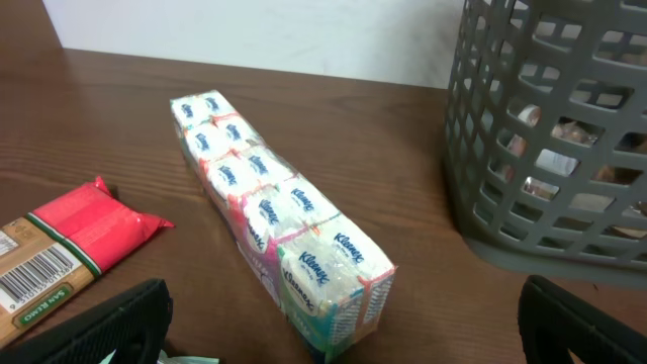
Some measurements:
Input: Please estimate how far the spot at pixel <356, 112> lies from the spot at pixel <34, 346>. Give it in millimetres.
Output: 459
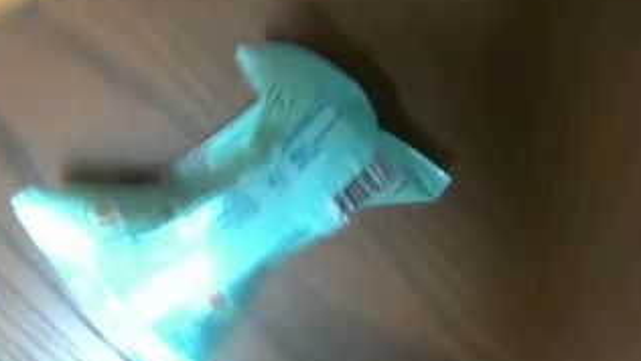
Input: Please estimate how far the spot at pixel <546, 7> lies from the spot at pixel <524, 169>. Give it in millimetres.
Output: 58
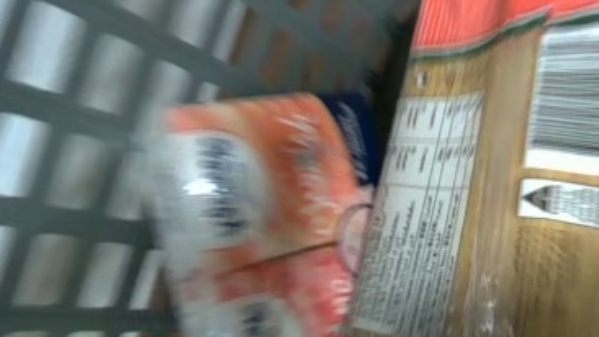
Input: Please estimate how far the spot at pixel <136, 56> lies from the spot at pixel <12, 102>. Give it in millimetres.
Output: 43
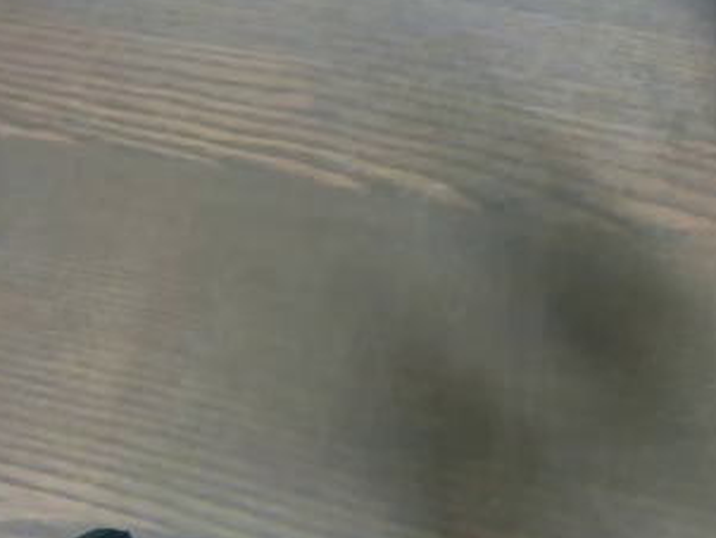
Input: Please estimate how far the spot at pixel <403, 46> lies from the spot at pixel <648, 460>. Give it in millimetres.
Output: 270
